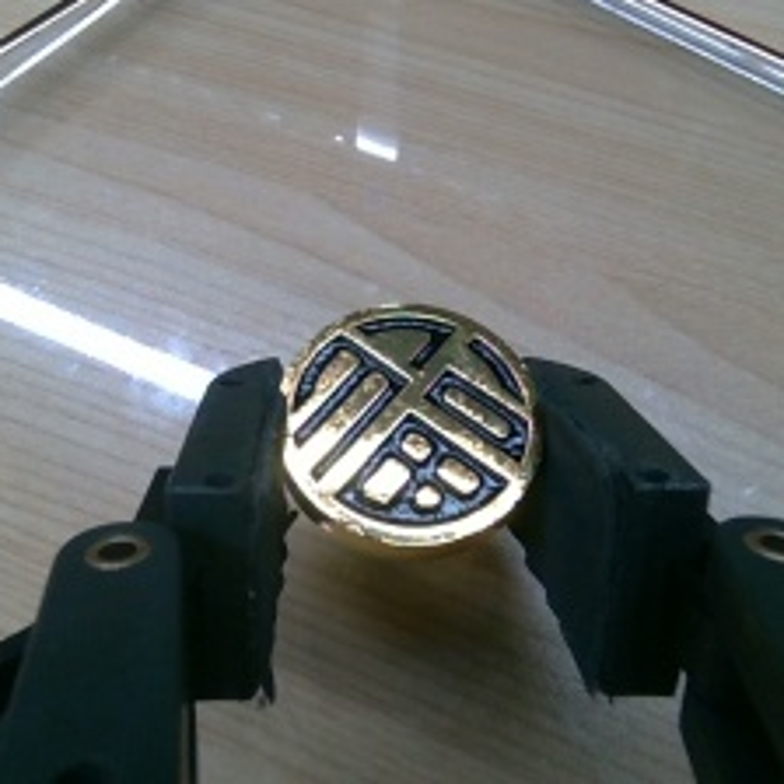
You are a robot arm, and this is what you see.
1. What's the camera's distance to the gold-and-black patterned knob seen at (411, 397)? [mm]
about 92 millimeters
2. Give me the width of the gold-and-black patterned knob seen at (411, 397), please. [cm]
about 2.9 centimeters
